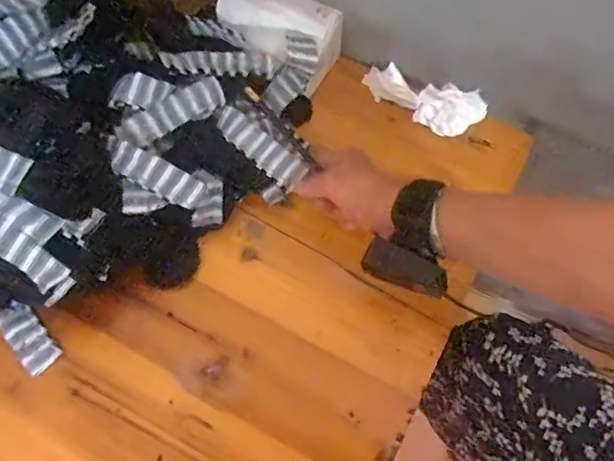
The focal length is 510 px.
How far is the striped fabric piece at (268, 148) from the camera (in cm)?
54.6
